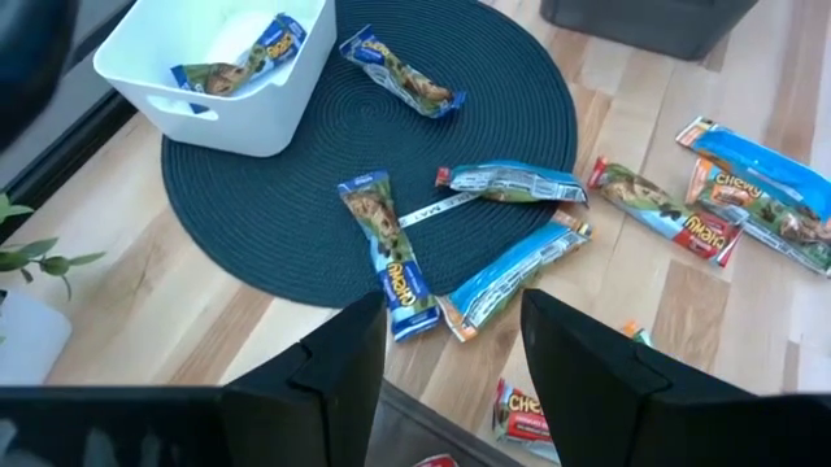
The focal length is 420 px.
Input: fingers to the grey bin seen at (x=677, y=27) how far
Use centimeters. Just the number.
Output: 44.9
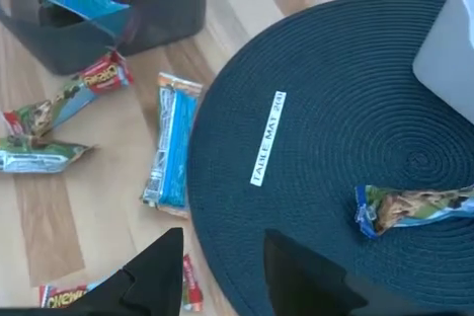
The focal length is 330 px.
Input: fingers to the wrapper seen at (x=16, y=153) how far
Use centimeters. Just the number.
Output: 25.4
